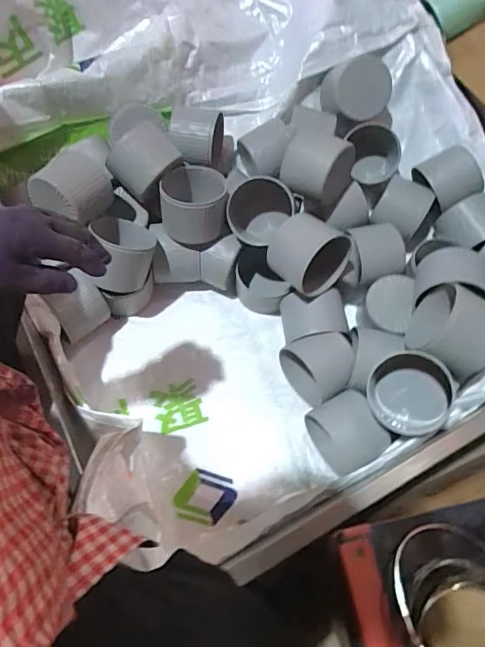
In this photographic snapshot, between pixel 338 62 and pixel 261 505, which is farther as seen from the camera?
pixel 338 62

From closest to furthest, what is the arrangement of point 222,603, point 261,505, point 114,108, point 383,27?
point 222,603
point 261,505
point 114,108
point 383,27

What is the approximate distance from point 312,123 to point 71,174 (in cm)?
42.1

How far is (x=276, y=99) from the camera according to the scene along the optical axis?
2.877 feet

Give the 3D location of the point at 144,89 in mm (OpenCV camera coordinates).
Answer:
(-176, -419, 795)

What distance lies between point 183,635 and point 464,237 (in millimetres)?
749

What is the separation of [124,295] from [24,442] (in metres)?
0.324

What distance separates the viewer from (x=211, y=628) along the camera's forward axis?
13.07 inches

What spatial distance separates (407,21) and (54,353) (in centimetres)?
88.6

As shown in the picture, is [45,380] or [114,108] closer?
[45,380]

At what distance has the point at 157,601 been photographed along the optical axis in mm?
352

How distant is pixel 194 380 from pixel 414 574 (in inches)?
18.48

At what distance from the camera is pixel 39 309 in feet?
2.153

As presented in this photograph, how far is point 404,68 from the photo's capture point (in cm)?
87.5

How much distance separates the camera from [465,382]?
2.257ft

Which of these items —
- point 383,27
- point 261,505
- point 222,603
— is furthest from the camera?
point 383,27

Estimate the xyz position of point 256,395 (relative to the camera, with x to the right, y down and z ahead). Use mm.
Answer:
(22, 120, 760)

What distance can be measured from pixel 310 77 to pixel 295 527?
2.513ft

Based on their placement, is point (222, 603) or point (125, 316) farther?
point (125, 316)

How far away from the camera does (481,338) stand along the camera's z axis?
2.027ft

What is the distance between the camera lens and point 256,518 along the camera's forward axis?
26.39 inches

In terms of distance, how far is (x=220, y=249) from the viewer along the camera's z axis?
0.748 m

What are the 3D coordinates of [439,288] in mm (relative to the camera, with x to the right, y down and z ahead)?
(289, -51, 679)
